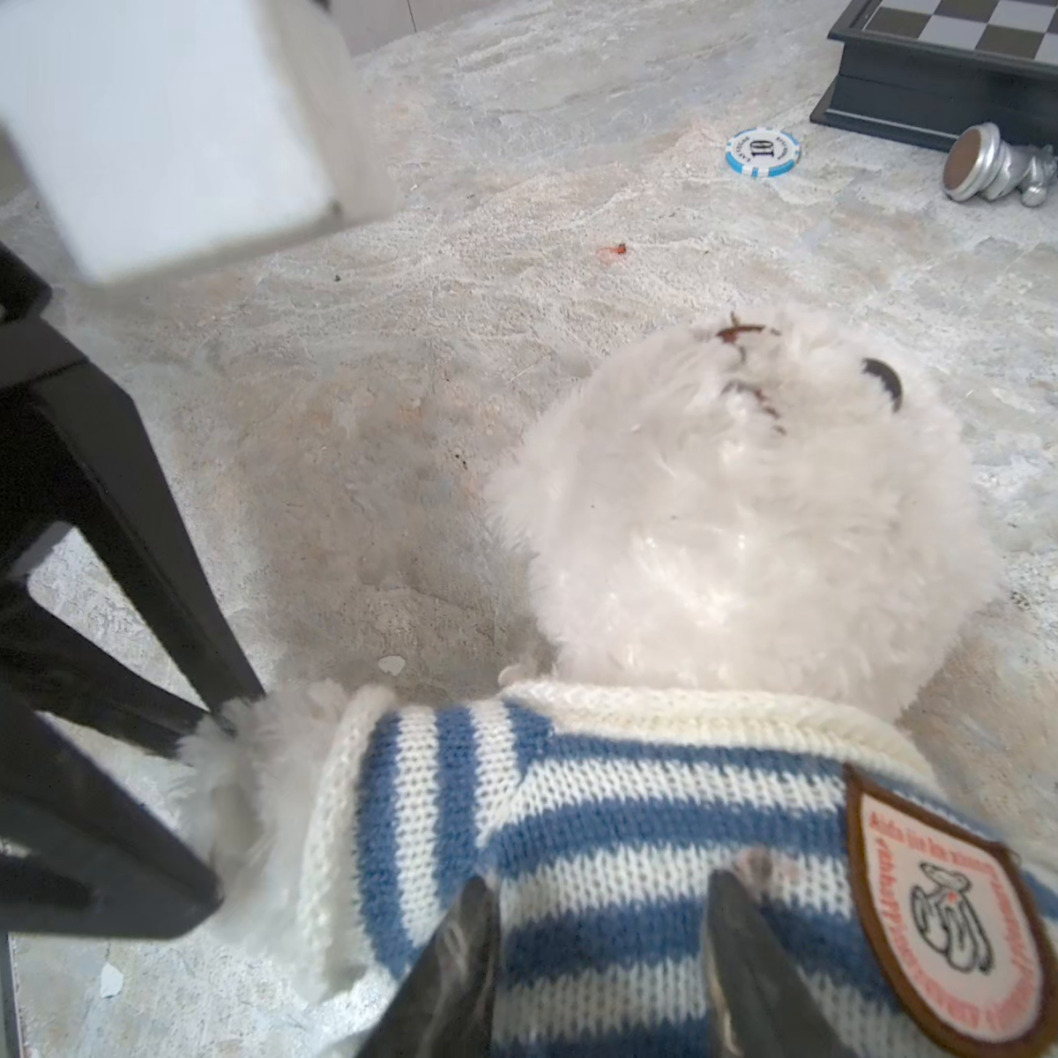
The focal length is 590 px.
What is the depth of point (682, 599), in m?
0.116
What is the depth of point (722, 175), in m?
0.326
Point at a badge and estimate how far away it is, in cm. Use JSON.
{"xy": [992, 986], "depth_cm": 7.4}
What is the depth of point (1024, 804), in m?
0.174
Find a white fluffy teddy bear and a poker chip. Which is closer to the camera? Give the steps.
White fluffy teddy bear: at (733, 501), depth ≈ 11.4 cm
Poker chip: at (763, 152), depth ≈ 32.9 cm
Comparison: 11.4 < 32.9
Closer: white fluffy teddy bear
